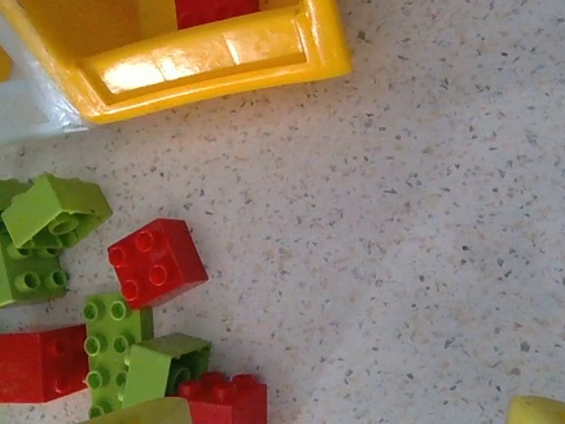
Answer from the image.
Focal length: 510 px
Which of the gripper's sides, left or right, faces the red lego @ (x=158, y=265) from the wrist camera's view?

Left.

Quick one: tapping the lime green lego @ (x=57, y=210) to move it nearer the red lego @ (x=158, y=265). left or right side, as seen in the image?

Left.

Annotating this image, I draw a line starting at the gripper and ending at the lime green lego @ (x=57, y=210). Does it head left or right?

Left.

